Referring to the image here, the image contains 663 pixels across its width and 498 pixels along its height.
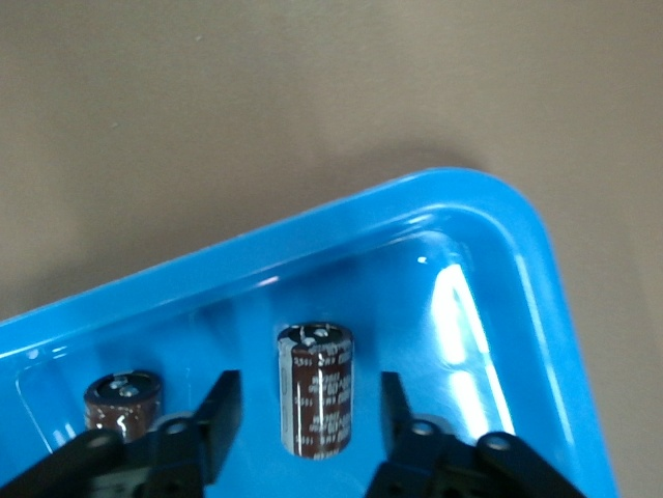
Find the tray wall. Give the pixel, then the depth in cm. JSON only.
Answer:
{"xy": [312, 222], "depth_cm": 13.3}

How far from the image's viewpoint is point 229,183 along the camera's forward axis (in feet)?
0.548

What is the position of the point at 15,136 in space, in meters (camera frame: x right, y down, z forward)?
(-0.136, -0.050, 0.170)

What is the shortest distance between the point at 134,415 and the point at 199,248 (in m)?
0.073

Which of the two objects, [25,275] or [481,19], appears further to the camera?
[25,275]

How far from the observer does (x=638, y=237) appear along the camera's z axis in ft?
0.524

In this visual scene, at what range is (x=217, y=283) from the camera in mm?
139

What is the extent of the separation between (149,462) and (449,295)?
119 millimetres

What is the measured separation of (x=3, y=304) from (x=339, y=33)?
192 mm

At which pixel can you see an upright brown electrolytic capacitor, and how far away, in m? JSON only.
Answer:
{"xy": [316, 389], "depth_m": 0.150}

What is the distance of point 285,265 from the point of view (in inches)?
5.42

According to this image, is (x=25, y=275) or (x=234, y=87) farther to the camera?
(x=25, y=275)

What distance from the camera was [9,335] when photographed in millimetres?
148

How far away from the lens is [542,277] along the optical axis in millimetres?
132

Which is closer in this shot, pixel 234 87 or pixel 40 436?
pixel 234 87

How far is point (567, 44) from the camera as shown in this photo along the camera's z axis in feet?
0.487

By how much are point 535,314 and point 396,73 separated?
0.103 metres

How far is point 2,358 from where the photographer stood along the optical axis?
0.150 meters

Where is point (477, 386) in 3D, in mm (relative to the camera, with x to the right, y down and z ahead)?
(61, 57, 171)
